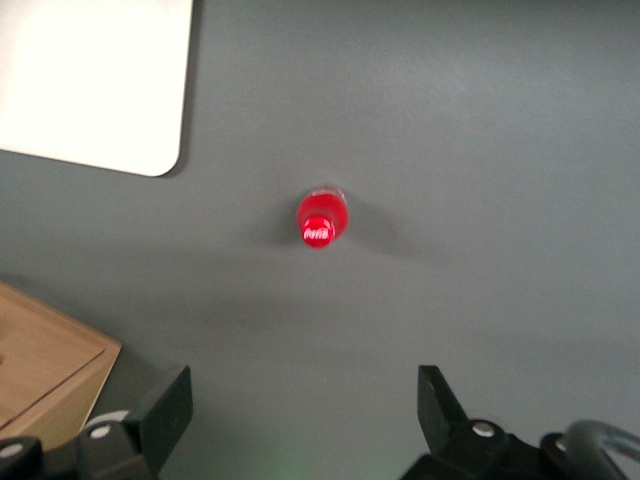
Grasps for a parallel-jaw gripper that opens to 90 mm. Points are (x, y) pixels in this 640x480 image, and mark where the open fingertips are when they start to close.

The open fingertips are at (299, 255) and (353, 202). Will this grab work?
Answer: Yes

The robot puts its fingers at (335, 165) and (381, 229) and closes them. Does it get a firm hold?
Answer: No

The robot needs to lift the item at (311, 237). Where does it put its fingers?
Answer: [[289, 206], [349, 225]]

